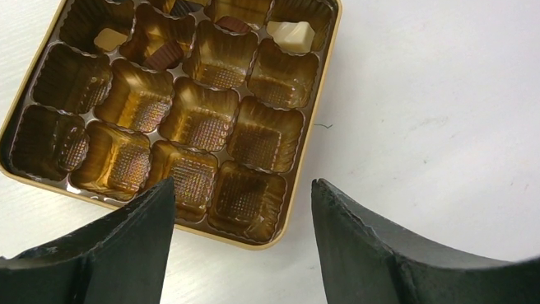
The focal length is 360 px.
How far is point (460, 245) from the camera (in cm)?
26.0
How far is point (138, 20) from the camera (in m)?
0.240
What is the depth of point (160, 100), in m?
0.265
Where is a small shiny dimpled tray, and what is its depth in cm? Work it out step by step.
Pixel: (115, 133)
Endpoints: (41, 47), (311, 124)
Span in pixels = √((311 - 41)² + (124 - 47)²) = 281 px
Real span ≈ 17.8 cm
Distance from the camera = focal length × real span / span in pixels = 360 × 17.8 / 281 = 22.8 cm
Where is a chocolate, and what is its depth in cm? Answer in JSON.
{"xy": [164, 59], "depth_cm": 25.0}
